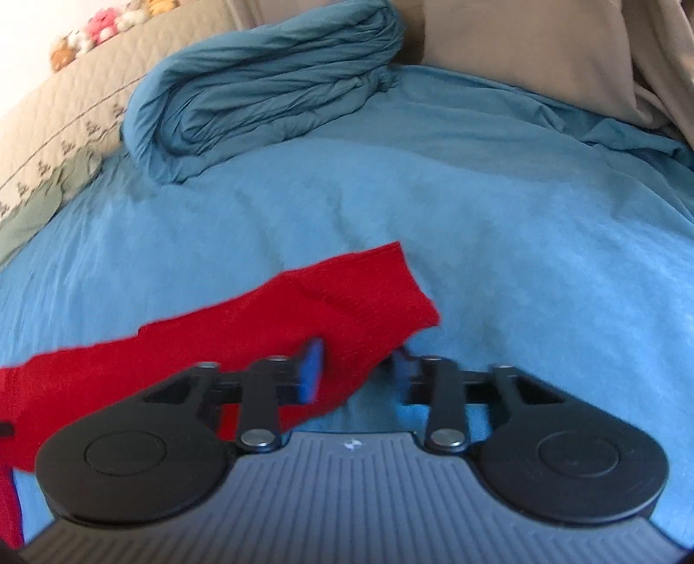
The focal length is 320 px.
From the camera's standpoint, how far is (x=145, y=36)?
959 millimetres

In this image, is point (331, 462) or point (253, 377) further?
point (253, 377)

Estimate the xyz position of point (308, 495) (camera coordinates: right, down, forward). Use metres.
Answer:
(-0.008, 0.036, 0.044)

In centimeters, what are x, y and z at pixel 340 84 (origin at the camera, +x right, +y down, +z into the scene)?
(-2.3, -31.9, 47.1)

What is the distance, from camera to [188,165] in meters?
0.385

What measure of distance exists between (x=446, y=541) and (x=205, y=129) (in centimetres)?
48.0

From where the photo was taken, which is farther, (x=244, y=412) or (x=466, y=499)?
(x=244, y=412)

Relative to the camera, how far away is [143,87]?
0.326m

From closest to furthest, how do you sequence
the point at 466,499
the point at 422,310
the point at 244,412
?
the point at 466,499 < the point at 244,412 < the point at 422,310

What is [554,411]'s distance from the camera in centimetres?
6.0

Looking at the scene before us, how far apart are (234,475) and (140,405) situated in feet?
0.110

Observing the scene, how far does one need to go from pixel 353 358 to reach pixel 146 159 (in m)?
0.409

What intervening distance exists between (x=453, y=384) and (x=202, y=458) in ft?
0.207

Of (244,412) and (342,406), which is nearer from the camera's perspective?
(244,412)

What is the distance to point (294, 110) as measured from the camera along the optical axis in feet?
1.466

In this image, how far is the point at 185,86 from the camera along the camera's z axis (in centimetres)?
34.9

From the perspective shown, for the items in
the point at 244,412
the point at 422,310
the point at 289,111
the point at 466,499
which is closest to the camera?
the point at 466,499

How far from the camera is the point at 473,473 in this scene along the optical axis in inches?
1.86

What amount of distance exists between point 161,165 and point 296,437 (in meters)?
0.434

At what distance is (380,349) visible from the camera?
11.8 centimetres

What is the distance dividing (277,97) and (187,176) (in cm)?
18.1

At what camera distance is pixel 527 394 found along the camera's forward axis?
0.074m

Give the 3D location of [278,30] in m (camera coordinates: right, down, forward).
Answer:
(-0.112, -0.364, 0.366)
